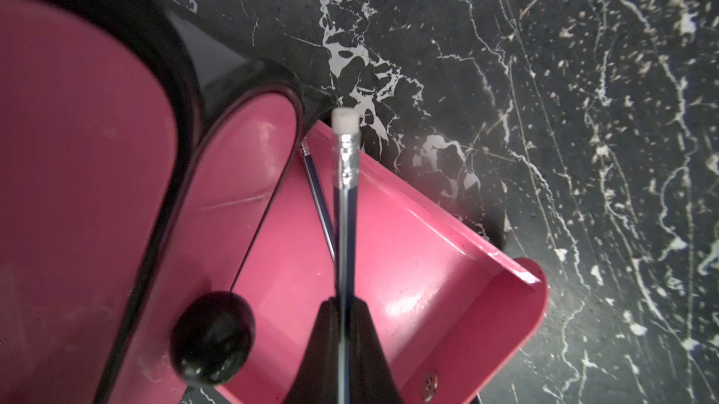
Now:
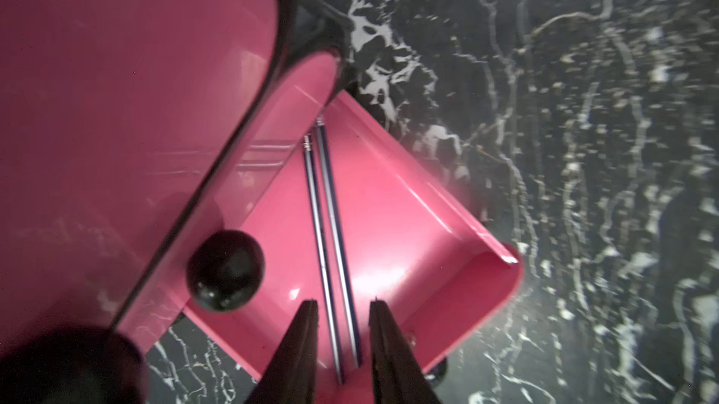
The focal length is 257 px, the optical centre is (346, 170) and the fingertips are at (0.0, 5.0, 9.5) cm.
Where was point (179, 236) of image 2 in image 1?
[144, 315]
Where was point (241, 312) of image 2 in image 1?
[257, 364]
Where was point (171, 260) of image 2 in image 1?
[143, 340]
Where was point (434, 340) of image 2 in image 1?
[459, 381]
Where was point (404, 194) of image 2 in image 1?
[404, 217]
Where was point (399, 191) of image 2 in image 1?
[398, 215]
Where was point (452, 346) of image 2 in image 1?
[481, 387]
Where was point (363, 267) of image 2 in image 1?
[373, 300]
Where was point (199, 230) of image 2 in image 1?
[176, 298]
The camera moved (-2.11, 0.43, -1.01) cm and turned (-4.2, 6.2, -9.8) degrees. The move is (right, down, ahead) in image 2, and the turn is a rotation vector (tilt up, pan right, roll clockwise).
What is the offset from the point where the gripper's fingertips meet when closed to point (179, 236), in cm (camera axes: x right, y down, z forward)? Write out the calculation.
Match in image 1: (144, 315)
Lens distortion: small
Corrected for the turn = (144, 315) rotated by (4.2, -6.2, 9.8) degrees = (80, 264)
Shift in x = 80 - 179 = -99 px
Pixels from centre = 80 - 346 = -266 px
Depth = (focal length * move right - pixels from centre * move ahead) / shift = (257 * (-2.11) - (-266) * (-1.01)) / (-99) = (-542.27 - 268.66) / (-99) = -810.93 / (-99) = 8.2 cm
Right of the camera = (x - centre x) * depth / focal length = (179 - 346) * 8.2 / 257 = -5.3 cm
Down from the camera = (y - centre y) * depth / focal length = (236 - 170) * 8.2 / 257 = 2.1 cm
From the fingertips = (right, down, depth) - fingertips = (-5.3, 2.1, 8.2) - (0.0, 5.0, 9.5) = (-5.3, -2.9, -1.3) cm
If I closed now, would that point be between the fingertips? no
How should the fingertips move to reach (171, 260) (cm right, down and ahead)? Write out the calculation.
Match in image 1: (143, 340)
Lens distortion: small
Corrected for the turn = (143, 340) rotated by (4.2, -6.2, 9.8) degrees = (76, 289)
Shift in x = 76 - 171 = -95 px
Pixels from centre = 76 - 346 = -270 px
Depth = (focal length * move right - pixels from centre * move ahead) / shift = (257 * (-2.11) - (-270) * (-1.01)) / (-95) = (-542.27 - 272.7) / (-95) = -814.97 / (-95) = 8.6 cm
Right of the camera ≈ -5.8 cm
Down from the camera ≈ 2.8 cm
From the fingertips = (right, down, depth) - fingertips = (-5.8, 2.8, 8.6) - (0.0, 5.0, 9.5) = (-5.8, -2.2, -0.9) cm
If I closed now, would that point be between the fingertips? no
